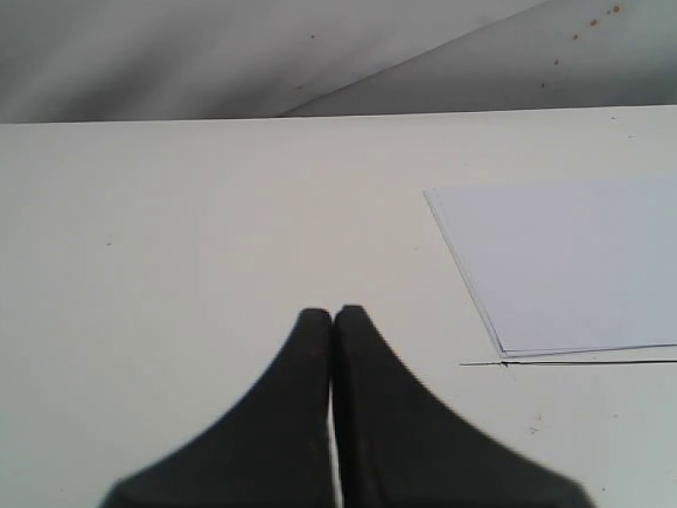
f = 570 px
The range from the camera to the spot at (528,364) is 387 mm.
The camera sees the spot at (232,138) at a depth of 657 mm.
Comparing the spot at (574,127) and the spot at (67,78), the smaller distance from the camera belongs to the spot at (574,127).
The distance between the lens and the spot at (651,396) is 367 mm.
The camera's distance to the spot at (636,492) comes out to 317 mm.
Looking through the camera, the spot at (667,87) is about 886 mm away.
